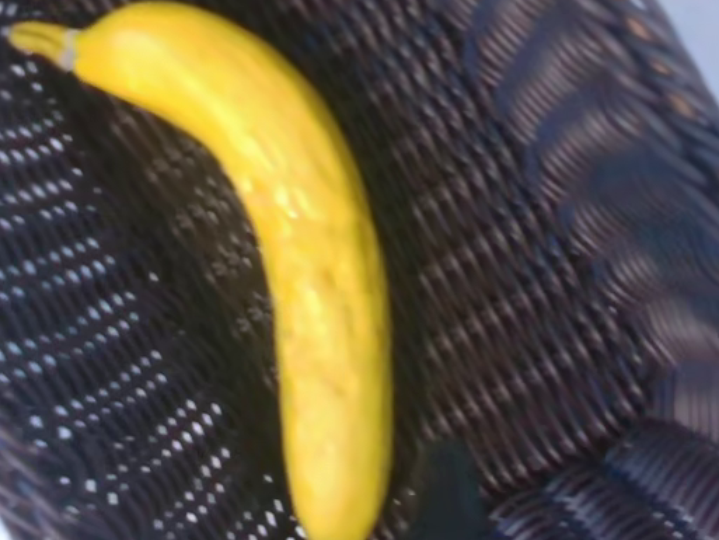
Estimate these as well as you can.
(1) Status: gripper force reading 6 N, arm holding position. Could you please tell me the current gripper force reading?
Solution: 6 N
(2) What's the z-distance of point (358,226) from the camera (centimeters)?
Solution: 23.3cm.
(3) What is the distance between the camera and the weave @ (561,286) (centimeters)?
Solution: 26.0cm.
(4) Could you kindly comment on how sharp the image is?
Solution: The image is rather soft and blurry, with little fine detail.
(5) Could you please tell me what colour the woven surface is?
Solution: Dark brown, nearly black
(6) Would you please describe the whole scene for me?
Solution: A curved piece of fruit, a banana, lies inside a dark woven basket, with its stem towards the top left. Light shows through small gaps in the weave on the left, and pale areas are visible beyond the basket at the corners. A dark, blurry shape sticks up at the bottom edge of the view.
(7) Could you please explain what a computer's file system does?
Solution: It organises how files are stored, named and found on a storage device.
